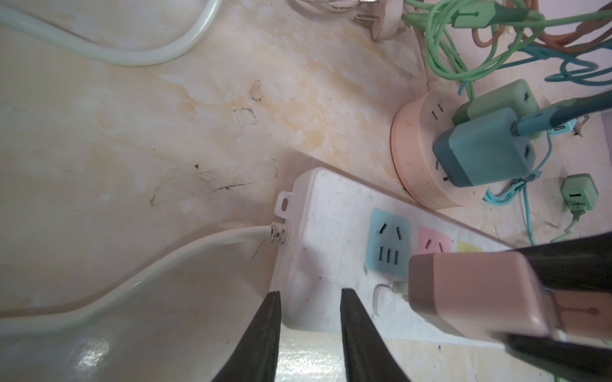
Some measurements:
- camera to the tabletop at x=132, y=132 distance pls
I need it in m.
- About 0.110 meters.
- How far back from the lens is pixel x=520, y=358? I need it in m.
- About 0.083 meters.
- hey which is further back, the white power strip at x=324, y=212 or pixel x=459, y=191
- Pixel x=459, y=191.
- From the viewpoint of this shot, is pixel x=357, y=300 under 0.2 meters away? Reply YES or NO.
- YES.
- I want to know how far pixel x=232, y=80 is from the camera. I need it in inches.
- About 5.4 inches.
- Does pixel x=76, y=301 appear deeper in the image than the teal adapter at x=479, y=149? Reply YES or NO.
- NO.
